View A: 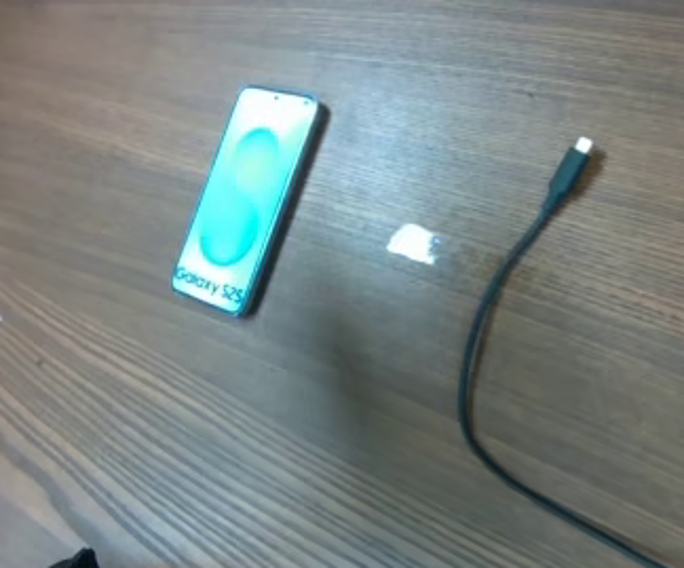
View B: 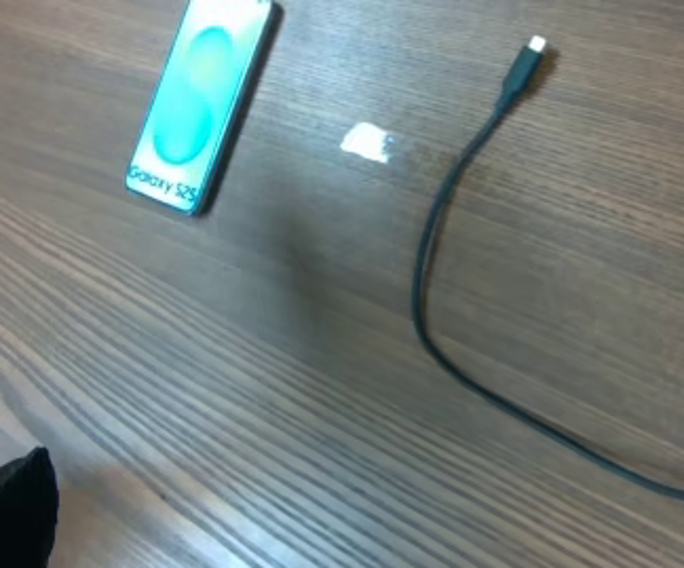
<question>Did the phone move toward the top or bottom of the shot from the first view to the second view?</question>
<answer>Top</answer>
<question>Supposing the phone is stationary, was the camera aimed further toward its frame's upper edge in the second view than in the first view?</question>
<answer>No</answer>
